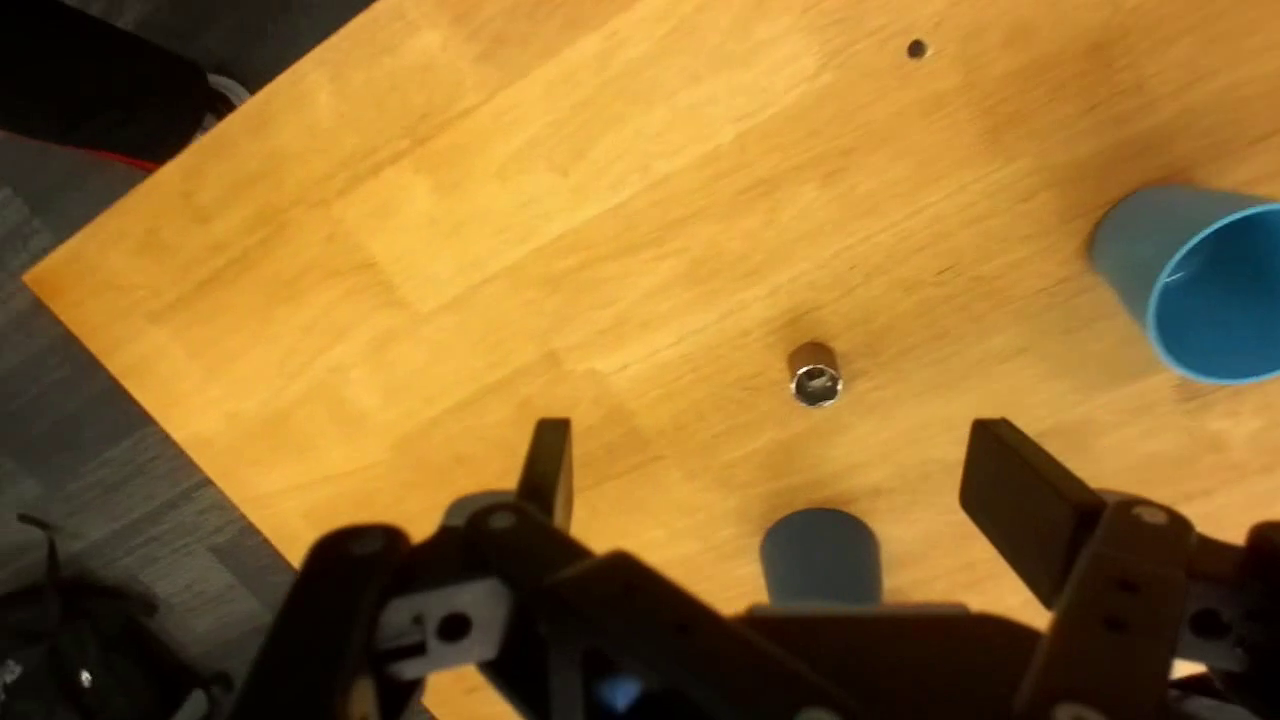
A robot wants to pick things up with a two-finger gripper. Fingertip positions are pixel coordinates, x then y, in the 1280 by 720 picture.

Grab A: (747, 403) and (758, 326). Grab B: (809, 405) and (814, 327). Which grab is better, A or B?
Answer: B

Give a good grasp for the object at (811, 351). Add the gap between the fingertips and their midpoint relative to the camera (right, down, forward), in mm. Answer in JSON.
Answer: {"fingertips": [[770, 373], [857, 361]], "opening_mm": 48, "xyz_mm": [96, 2, 414]}

